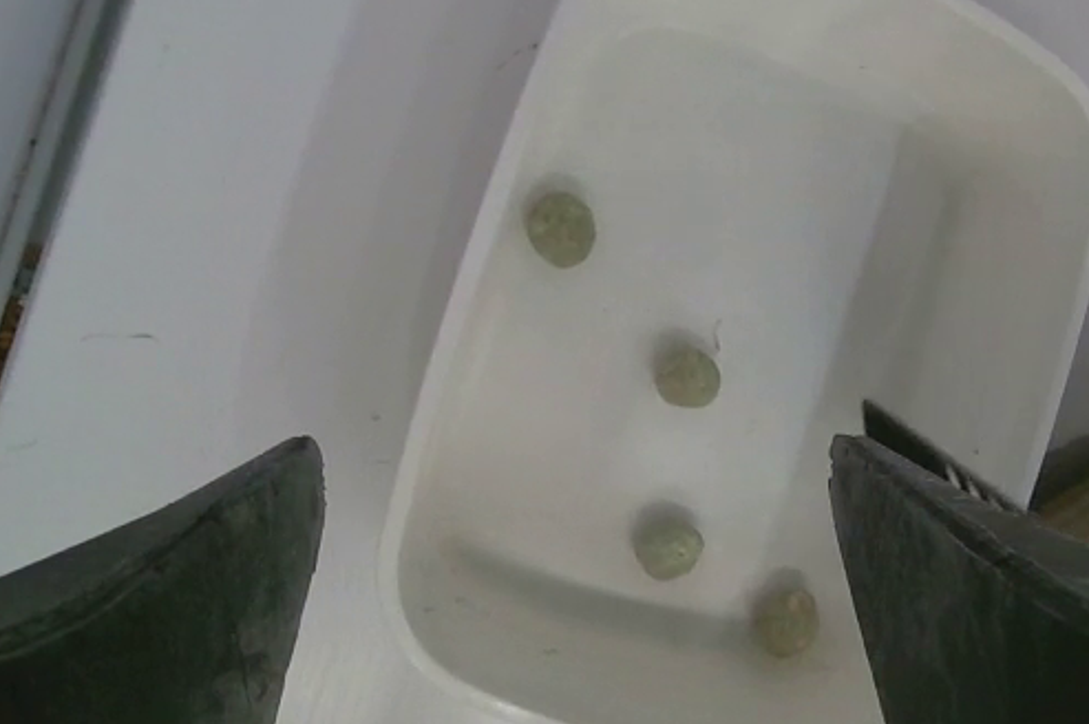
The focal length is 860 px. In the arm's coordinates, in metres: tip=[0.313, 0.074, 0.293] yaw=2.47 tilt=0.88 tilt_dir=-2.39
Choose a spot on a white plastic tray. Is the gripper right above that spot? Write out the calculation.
White plastic tray: at (842, 177)
Going straight down, the gripper lands at: (479, 384)
Error right in the image: about 0.190 m
Error up in the image: about 0.106 m
Image right, in the arm's axes = (cos(yaw), sin(yaw)) = (cos(2.47), sin(2.47)) = (-0.783, 0.622)
Image up, in the arm's axes = (-sin(yaw), cos(yaw)) = (-0.622, -0.783)
Move = error right * image right + error up * image up = 0.190 * (-0.783, 0.622) + 0.106 * (-0.622, -0.783) = (-0.215, 0.035) m
Target = tip + move = (0.313, 0.074) + (-0.215, 0.035) = (0.098, 0.109) m
Distance to move = sqrt((-0.215)^2 + 0.035^2) = 0.218 m
Lined up (within 0.02 m)? 0.218 >= 0.02, so no
